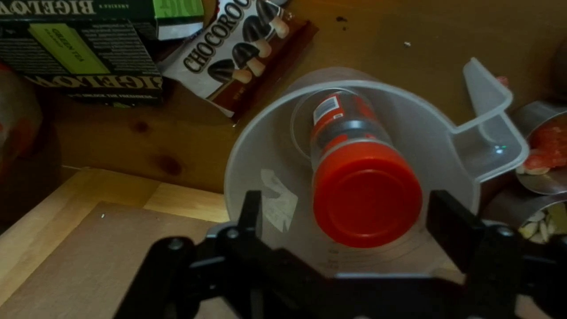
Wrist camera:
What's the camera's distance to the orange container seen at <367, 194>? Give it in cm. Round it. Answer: 14
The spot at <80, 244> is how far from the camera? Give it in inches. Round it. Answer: 9
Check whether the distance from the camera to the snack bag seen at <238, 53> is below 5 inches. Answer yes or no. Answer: no
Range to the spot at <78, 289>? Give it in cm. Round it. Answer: 20
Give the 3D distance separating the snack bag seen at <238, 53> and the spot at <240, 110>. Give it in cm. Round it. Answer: 5
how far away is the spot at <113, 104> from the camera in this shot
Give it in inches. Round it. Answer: 11
